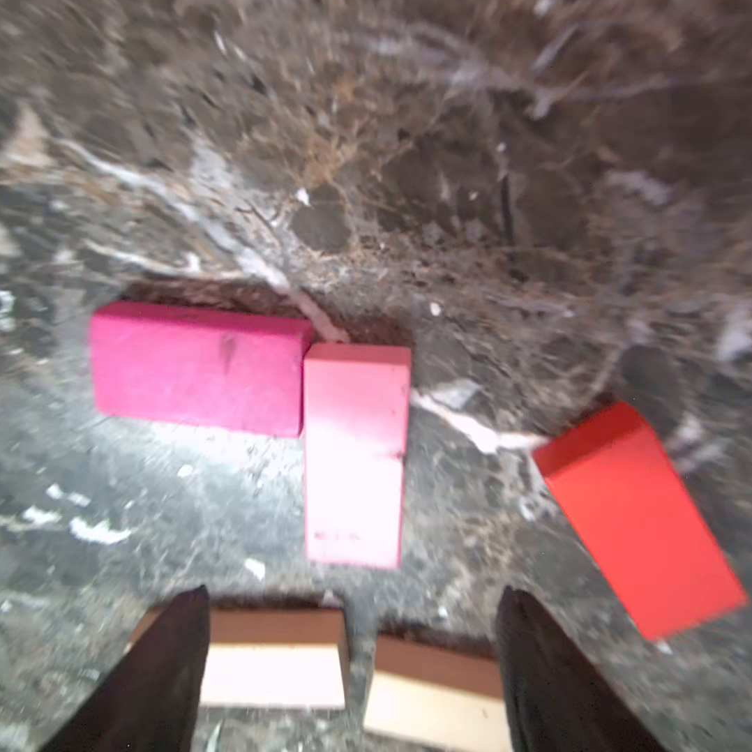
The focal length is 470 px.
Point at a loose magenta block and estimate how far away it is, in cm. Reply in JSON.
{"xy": [195, 367], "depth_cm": 12.9}
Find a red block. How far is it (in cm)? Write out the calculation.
Location: (638, 518)
Endpoints: (580, 423), (696, 625)
Size in the image = √((696 − 580)² + (625 − 423)²) = 233 px
Actual size ≈ 6.4 cm
Distance from the camera = focal length × actual size / size in the image = 470 × 6.4 / 233 = 12.9 cm
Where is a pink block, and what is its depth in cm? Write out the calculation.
Location: (356, 454)
Endpoints: (345, 564), (359, 345)
Size in the image = √((359 − 345)² + (564 − 345)²) = 219 px
Actual size ≈ 6.3 cm
Distance from the camera = focal length × actual size / size in the image = 470 × 6.3 / 219 = 13.5 cm
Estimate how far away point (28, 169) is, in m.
0.133
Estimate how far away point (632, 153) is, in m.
0.116
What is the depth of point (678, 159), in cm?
11.5
